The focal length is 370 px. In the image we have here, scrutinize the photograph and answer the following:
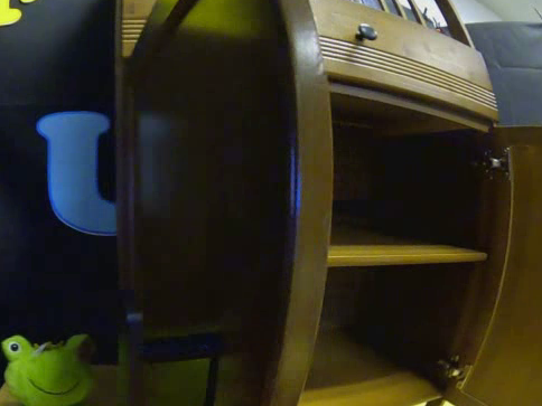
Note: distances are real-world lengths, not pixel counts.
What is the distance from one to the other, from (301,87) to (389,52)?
41.9 cm

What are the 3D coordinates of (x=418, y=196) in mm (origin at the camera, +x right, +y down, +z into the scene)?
(312, -25, 705)

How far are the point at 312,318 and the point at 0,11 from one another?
0.952 meters

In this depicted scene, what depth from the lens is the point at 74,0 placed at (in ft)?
2.087

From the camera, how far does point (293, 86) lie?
0.097 meters

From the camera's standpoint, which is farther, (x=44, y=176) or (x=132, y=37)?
(x=44, y=176)

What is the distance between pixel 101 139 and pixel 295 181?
0.689 metres

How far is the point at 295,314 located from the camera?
4.00 inches

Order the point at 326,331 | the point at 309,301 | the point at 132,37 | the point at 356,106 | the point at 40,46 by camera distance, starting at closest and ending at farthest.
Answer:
the point at 309,301
the point at 132,37
the point at 356,106
the point at 40,46
the point at 326,331

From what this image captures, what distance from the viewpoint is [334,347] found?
74.9cm

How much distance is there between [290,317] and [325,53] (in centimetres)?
38.3

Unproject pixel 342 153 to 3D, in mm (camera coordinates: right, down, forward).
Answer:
(170, -128, 819)

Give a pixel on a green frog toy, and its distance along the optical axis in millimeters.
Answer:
(48, 390), 359 millimeters

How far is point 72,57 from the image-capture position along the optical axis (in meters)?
0.641

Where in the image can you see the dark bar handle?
[179,348]

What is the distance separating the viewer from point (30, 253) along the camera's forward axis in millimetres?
624

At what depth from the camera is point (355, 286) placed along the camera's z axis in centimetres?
84.2

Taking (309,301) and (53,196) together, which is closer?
(309,301)

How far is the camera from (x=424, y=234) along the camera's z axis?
673 mm
